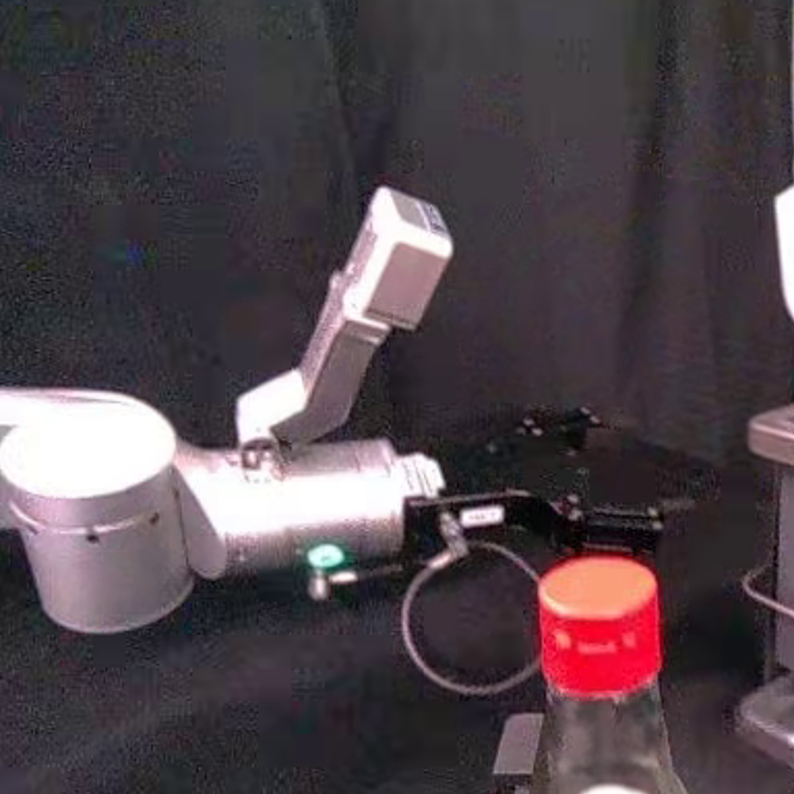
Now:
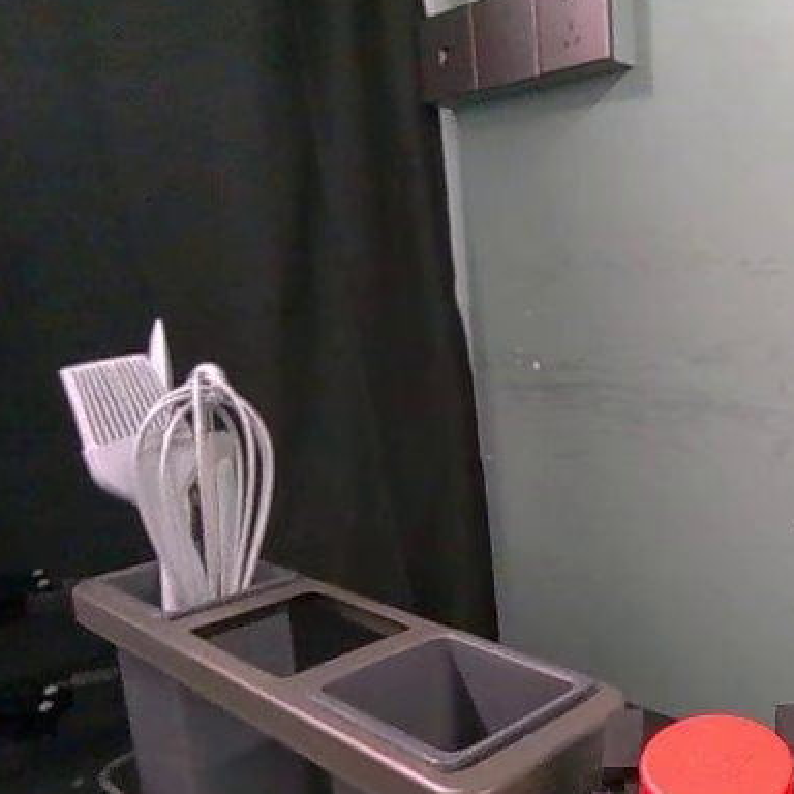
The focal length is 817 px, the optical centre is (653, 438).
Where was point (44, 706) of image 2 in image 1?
[656, 525]
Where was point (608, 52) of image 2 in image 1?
out of view
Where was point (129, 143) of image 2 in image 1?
[524, 7]
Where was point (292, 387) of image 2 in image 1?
[638, 253]
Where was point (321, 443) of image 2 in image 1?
[657, 309]
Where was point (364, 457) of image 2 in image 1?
[693, 325]
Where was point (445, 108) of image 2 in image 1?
out of view
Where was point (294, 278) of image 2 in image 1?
[649, 144]
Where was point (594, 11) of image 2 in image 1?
out of view
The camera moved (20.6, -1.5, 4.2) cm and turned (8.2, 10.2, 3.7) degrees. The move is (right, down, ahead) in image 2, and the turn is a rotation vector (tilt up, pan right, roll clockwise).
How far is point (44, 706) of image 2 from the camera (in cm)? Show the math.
In image 1: (656, 525)
Lens distortion: too large to triangulate
Depth by eye ≈ 36.3 cm
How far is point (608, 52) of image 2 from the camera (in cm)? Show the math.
In image 1: out of view, so can't triangulate
Depth by eye ≈ 75.7 cm
